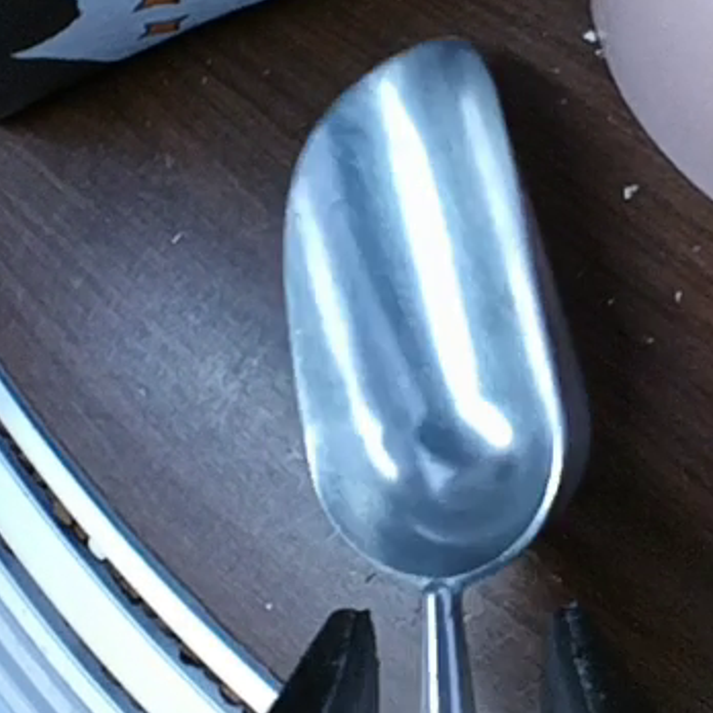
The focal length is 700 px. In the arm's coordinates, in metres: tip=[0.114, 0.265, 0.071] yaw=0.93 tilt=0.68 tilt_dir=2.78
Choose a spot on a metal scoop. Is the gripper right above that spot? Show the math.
Metal scoop: at (441, 392)
Spot straight below the gripper: (519, 561)
Offset right in the picture ~ -0.006 m
Offset up in the picture ~ 0.038 m
Picture right, in the arm's axes = (cos(yaw), sin(yaw)) = (cos(0.93), sin(0.93)) = (0.598, 0.802)
Picture up, in the arm's axes = (-sin(yaw), cos(yaw)) = (-0.802, 0.598)
Move = offset right * picture right + offset up * picture up = -0.006 * (0.598, 0.802) + 0.038 * (-0.802, 0.598) = (-0.034, 0.018) m
Goal = tip + move = (0.114, 0.265) + (-0.034, 0.018) = (0.080, 0.283) m
Length of the move = sqrt((-0.034)**2 + 0.018**2) = 0.038 m
Lined up (within 0.02 m)? 0.038 >= 0.02, so no
